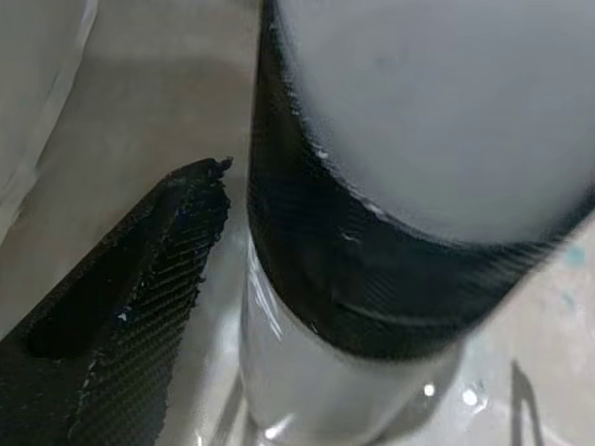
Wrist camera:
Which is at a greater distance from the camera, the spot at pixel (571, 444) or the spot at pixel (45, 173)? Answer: the spot at pixel (45, 173)
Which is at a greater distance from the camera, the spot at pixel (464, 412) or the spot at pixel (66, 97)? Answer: the spot at pixel (66, 97)
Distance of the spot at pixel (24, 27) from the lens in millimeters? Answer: about 277 millimetres
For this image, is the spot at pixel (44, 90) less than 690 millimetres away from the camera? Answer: yes
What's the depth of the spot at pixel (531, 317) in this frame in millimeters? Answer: about 267 millimetres
